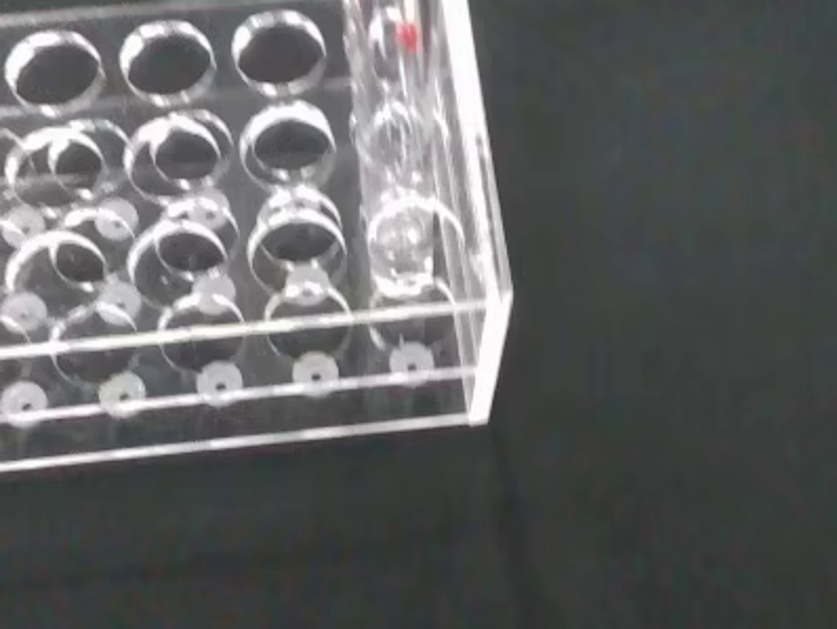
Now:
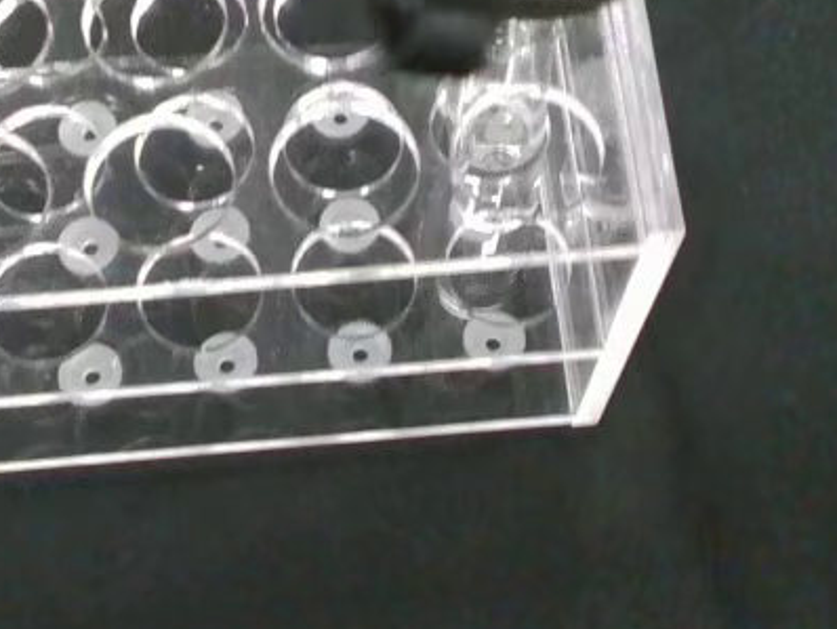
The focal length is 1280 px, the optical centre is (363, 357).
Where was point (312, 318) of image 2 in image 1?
[280, 351]
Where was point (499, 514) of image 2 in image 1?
[415, 488]
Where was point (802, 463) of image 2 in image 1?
[632, 449]
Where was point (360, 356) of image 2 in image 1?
[316, 377]
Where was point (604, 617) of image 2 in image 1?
[488, 559]
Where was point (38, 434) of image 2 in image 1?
[86, 436]
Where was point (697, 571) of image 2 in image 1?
[554, 526]
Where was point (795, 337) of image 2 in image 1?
[631, 358]
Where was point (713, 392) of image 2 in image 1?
[571, 398]
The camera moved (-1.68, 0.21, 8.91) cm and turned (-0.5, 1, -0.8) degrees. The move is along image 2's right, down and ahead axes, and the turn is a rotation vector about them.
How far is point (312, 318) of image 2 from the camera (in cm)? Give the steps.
Same point in image 1: (280, 351)
Lens distortion: small
With the camera's turn undone = (280, 351) rotated by (0.5, -1, 0.8) degrees = (258, 338)
Shift in x = 258 − 312 = -54 px
Pixels from centre = 258 − 363 = -105 px
Depth = (focal length × move right − pixels from centre × move ahead) ÷ shift = (1280 × (-1.68) − (-105) × 8.91) ÷ (-54) = (-2150.4 − (-935.55)) ÷ (-54) = -1214.85 ÷ (-54) = 22.5 cm
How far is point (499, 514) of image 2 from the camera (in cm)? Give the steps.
Same point in image 1: (415, 488)
Lens distortion: small
With the camera's turn undone = (415, 488) rotated by (0.5, -1, 0.8) degrees = (391, 477)
Shift in x = 391 − 499 = -108 px
Pixels from centre = 391 − 363 = 28 px
Depth = (focal length × move right − pixels from centre × move ahead) ÷ shift = (1280 × (-1.68) − 28 × 8.91) ÷ (-108) = (-2150.4 − 249.48) ÷ (-108) = -2399.88 ÷ (-108) = 22.2 cm
